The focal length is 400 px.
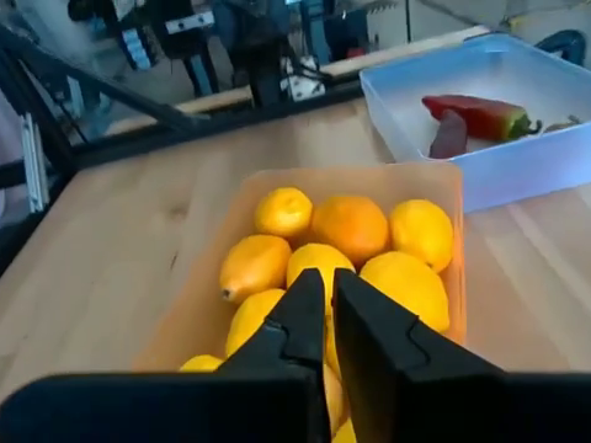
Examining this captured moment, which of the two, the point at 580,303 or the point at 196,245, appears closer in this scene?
the point at 580,303

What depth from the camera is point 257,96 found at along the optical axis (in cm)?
62.0

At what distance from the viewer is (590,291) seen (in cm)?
28.3

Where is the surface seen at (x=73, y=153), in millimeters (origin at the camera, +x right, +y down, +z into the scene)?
(-373, -115, 660)

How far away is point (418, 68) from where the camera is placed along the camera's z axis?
534 millimetres

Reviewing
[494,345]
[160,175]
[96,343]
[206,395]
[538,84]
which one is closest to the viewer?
[206,395]

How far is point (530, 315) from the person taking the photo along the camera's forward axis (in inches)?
10.99

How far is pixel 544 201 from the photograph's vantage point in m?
0.359

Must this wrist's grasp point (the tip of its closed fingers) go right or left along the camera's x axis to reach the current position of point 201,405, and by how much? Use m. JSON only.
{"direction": "left", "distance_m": 0.017}

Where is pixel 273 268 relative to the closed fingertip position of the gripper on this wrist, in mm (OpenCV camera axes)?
(-25, 17, 191)

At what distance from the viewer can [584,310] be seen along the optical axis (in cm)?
27.3

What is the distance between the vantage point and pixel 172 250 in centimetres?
43.1

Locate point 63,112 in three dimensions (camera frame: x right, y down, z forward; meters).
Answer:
(-0.370, -0.174, 0.626)

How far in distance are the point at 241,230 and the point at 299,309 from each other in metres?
0.265

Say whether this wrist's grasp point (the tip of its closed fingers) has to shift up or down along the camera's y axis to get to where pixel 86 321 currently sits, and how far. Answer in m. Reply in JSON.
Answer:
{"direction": "down", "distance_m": 0.077}

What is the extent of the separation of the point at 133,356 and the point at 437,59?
502 millimetres

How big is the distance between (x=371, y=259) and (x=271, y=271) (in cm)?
7.4

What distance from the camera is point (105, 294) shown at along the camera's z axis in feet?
1.312

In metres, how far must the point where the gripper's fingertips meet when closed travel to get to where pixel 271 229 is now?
0.222

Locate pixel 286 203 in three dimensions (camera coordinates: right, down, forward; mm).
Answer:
(-8, -15, 334)

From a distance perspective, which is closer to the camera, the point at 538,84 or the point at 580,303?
the point at 580,303

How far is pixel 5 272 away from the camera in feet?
1.567

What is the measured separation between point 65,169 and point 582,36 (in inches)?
31.20

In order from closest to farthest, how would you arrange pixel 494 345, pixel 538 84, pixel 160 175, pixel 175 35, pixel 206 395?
pixel 206 395 < pixel 494 345 < pixel 175 35 < pixel 538 84 < pixel 160 175

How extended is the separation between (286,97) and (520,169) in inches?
15.36

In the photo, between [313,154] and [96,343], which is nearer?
[96,343]

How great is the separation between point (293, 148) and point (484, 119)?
0.236 meters
